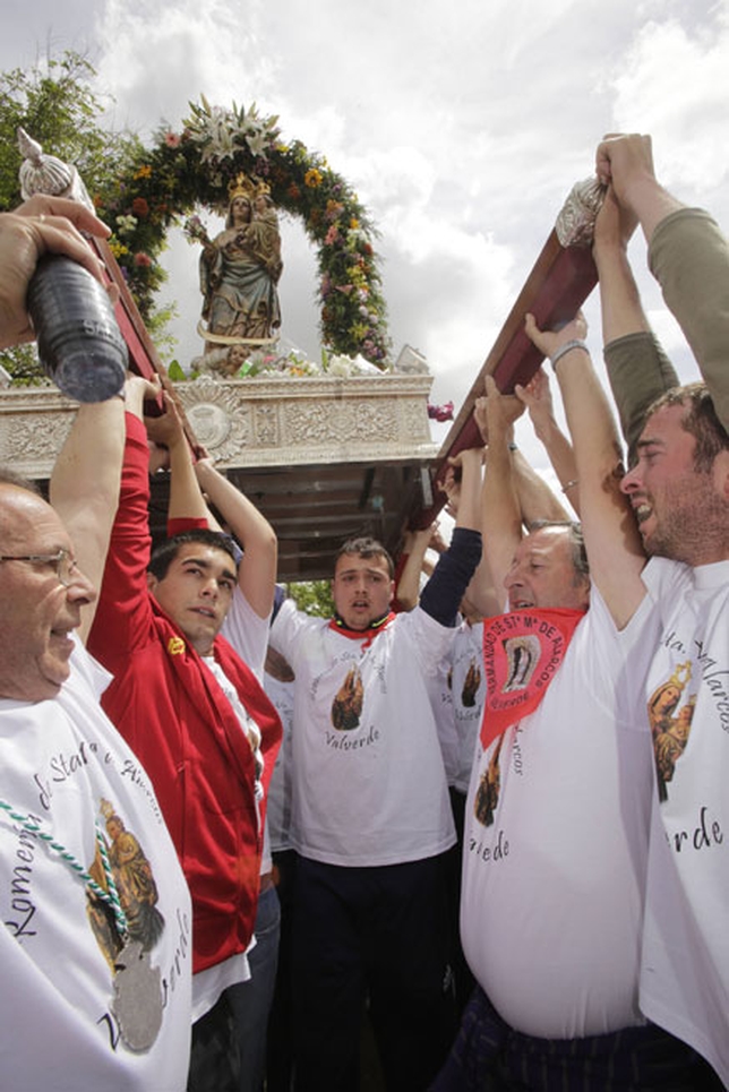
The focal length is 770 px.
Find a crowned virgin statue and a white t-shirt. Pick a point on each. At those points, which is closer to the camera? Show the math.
Crowned virgin statue: pixel (242, 272), depth ~ 367.5 cm
White t-shirt: pixel (566, 843), depth ~ 99.2 cm
Compare the depths: 99.2 < 367.5
Answer: white t-shirt
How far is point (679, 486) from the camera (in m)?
0.949
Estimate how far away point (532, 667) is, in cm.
113.7
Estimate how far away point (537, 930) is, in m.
0.982
